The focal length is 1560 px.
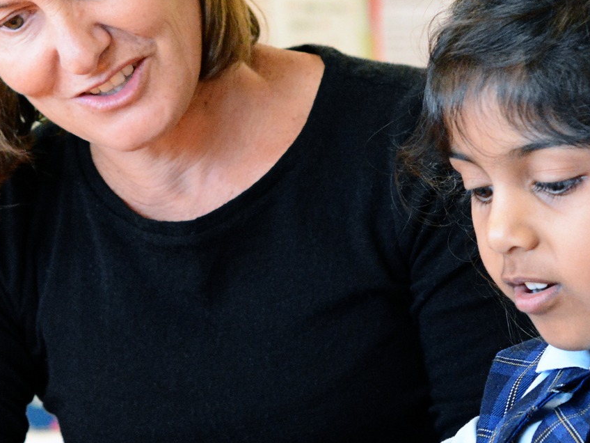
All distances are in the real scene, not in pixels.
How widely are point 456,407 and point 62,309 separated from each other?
39 cm

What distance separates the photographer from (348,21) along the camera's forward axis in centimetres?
408

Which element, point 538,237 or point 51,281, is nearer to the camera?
point 538,237

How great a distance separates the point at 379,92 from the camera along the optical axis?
1.48 meters

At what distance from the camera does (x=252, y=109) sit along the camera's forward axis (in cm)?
150

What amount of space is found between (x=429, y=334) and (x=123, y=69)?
1.16 feet

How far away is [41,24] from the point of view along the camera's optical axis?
4.27 feet

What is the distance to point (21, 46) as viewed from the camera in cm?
131

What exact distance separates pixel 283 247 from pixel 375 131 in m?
0.14

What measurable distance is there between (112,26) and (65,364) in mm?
347

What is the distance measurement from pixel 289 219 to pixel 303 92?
0.47 ft

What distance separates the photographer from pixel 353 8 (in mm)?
4080

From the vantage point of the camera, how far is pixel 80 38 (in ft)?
4.18

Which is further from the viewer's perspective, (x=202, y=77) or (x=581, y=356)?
(x=202, y=77)

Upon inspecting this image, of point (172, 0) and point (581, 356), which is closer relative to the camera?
point (581, 356)

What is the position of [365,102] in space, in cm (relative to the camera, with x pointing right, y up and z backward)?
(7, 11, -147)

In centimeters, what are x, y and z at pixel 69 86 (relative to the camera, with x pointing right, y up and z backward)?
(-19, 11, -131)

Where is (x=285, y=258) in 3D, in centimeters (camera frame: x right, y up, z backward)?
(-1, -3, -142)

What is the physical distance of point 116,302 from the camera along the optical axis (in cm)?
144

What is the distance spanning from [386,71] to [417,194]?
18 centimetres

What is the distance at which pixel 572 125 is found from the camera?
1019mm
